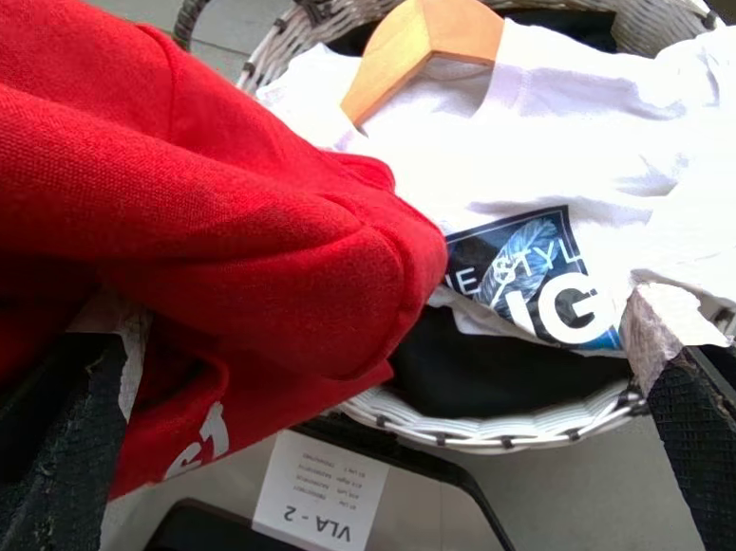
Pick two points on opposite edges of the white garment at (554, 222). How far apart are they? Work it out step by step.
Actual span ≈ 20.7 cm
Opposite edges: (552, 344), (558, 35)
Span in the image = √((558 − 552)² + (344 − 35)²) = 309 px
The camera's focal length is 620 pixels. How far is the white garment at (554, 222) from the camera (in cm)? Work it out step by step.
Distance = focal length × actual span ÷ span in the image = 620 × 20.7 ÷ 309 = 41.5 cm
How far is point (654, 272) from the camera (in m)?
0.373
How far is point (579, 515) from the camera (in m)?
0.742
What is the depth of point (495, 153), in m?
0.422
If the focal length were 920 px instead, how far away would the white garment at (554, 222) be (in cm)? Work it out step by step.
Distance = focal length × actual span ÷ span in the image = 920 × 20.7 ÷ 309 = 61.6 cm
